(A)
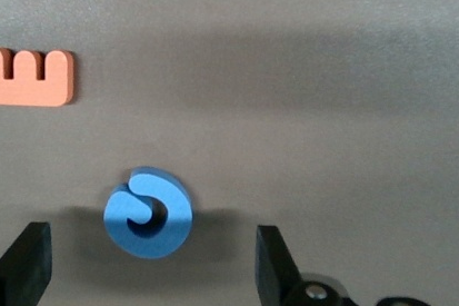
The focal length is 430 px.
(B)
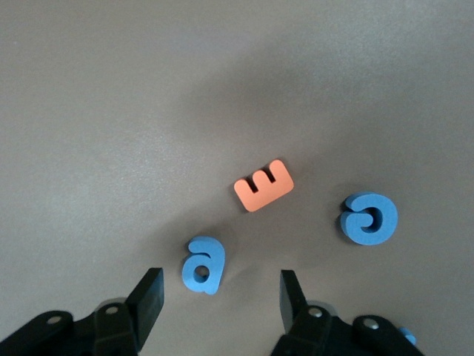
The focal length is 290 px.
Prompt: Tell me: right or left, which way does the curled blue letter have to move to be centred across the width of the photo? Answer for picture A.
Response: right

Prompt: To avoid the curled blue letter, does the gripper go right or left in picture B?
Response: left

